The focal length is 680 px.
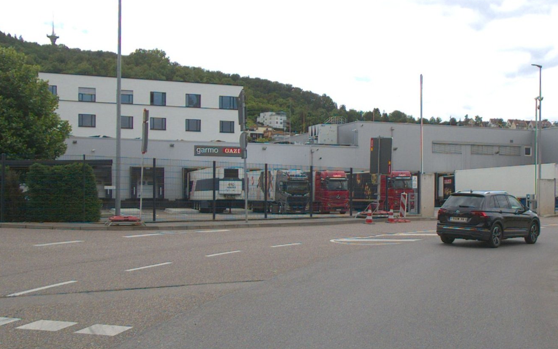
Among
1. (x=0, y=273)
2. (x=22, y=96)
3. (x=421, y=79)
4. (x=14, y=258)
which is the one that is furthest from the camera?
(x=22, y=96)

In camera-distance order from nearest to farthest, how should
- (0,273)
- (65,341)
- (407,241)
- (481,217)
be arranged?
(65,341) < (0,273) < (481,217) < (407,241)

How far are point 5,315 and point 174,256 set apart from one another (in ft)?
21.8

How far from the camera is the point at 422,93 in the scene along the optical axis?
34817mm

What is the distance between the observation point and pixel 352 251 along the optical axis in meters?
17.0

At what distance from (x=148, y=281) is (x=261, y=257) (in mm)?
4270

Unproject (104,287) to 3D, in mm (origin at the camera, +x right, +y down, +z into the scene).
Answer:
(-2614, 1619, 10454)

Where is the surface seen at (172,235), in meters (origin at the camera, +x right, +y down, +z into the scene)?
(-3.09, 1.68, 20.11)

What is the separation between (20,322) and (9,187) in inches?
633

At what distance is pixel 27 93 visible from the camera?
3803 cm

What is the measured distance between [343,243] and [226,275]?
25.3 feet

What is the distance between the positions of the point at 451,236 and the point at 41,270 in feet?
40.3

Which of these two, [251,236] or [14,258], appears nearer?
[14,258]

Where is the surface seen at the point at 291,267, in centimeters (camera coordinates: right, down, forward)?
(26, 176, 1357)

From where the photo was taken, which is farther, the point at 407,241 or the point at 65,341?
the point at 407,241

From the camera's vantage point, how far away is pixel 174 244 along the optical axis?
57.4ft

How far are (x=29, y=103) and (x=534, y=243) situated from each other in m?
28.4

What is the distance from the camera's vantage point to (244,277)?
11.9 metres

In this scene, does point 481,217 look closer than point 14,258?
No

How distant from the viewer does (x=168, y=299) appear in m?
9.55

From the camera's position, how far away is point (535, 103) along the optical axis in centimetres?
4281

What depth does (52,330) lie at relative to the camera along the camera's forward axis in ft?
24.3

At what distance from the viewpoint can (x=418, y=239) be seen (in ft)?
71.4
